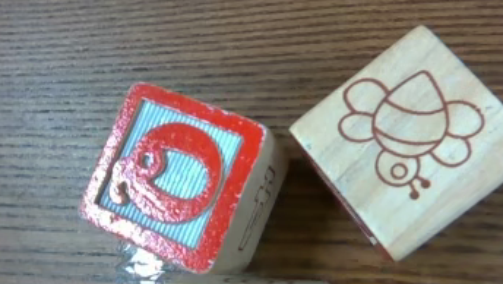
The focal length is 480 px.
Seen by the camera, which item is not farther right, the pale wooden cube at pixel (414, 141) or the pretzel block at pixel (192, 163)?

the pretzel block

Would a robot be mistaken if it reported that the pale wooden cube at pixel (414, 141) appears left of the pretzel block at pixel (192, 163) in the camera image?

yes

